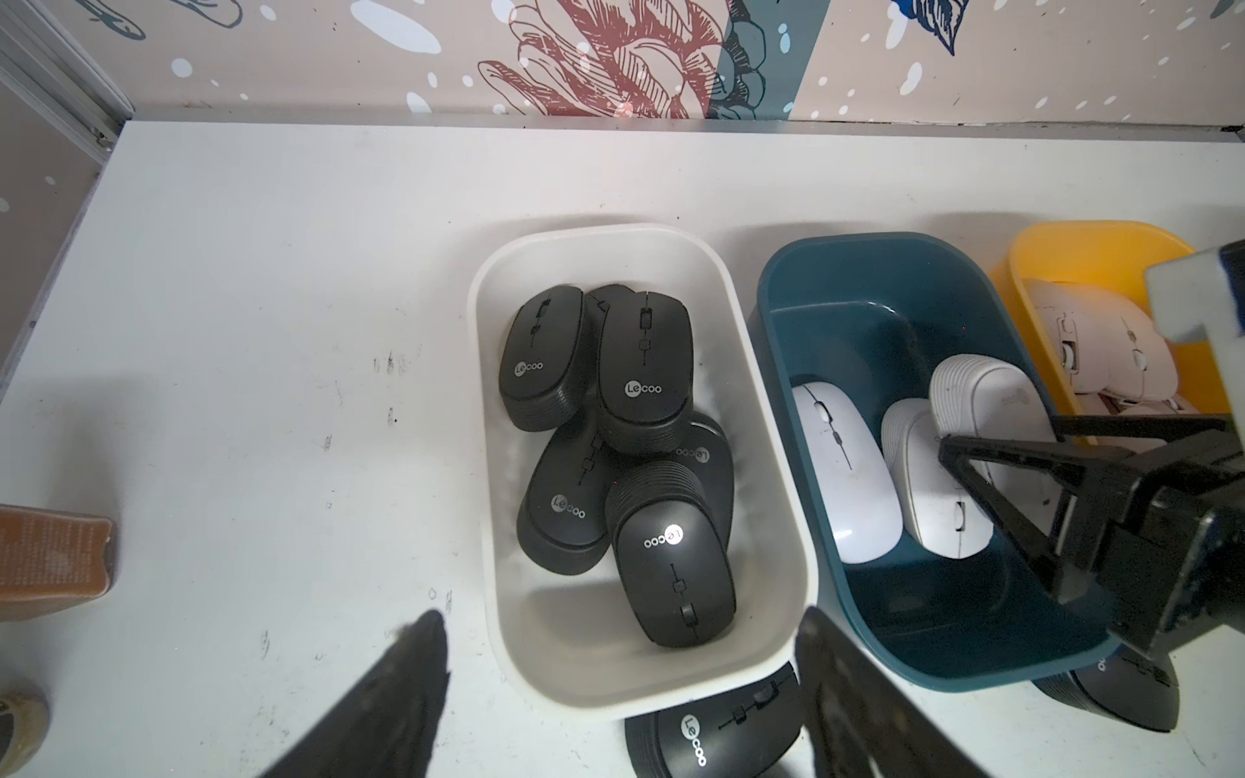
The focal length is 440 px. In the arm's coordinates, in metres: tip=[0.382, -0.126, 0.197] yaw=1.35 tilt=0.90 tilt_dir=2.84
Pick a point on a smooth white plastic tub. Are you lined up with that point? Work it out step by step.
Smooth white plastic tub: at (572, 649)
Where the gripper would land, going straight down: (589, 604)
Gap right in the picture ≈ -0.009 m
Gap up in the picture ≈ -0.021 m
Picture right, in the arm's axes = (cos(yaw), sin(yaw)) = (cos(1.35), sin(1.35)) = (0.219, 0.976)
Picture up, in the arm's axes = (-sin(yaw), cos(yaw)) = (-0.976, 0.219)
Move = gap right × picture right + gap up × picture up = -0.009 × (0.219, 0.976) + (-0.021) × (-0.976, 0.219) = (0.019, -0.013) m
New position = tip + move = (0.382, -0.126) + (0.019, -0.013) = (0.401, -0.139) m
Length of the move = √(0.019² + (-0.013)²) = 0.023 m
Lined up (within 0.02 m)? 0.023 ≥ 0.02, so no
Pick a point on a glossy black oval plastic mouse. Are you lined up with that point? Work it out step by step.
Glossy black oval plastic mouse: at (551, 341)
Where the gripper would land, going straight down: (589, 604)
Gap right in the picture ≈ -0.029 m
Gap up in the picture ≈ 0.141 m
Picture right, in the arm's axes = (cos(yaw), sin(yaw)) = (cos(1.35), sin(1.35)) = (0.219, 0.976)
Picture up, in the arm's axes = (-sin(yaw), cos(yaw)) = (-0.976, 0.219)
Move = gap right × picture right + gap up × picture up = -0.029 × (0.219, 0.976) + 0.141 × (-0.976, 0.219) = (-0.144, 0.003) m
New position = tip + move = (0.382, -0.126) + (-0.144, 0.003) = (0.238, -0.123) m
Length of the move = √((-0.144)² + 0.003²) = 0.144 m
Lined up (within 0.02 m)? 0.144 ≥ 0.02, so no
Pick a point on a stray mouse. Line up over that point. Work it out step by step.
Stray mouse: at (849, 465)
Where the gripper would land, going straight down: (589, 604)
Gap right in the picture ≈ 0.163 m
Gap up in the picture ≈ 0.074 m
Picture right, in the arm's axes = (cos(yaw), sin(yaw)) = (cos(1.35), sin(1.35)) = (0.219, 0.976)
Picture up, in the arm's axes = (-sin(yaw), cos(yaw)) = (-0.976, 0.219)
Move = gap right × picture right + gap up × picture up = 0.163 × (0.219, 0.976) + 0.074 × (-0.976, 0.219) = (-0.037, 0.175) m
New position = tip + move = (0.382, -0.126) + (-0.037, 0.175) = (0.345, 0.049) m
Length of the move = √((-0.037)² + 0.175²) = 0.179 m
Already lined up (within 0.02 m)? 0.179 ≥ 0.02, so no
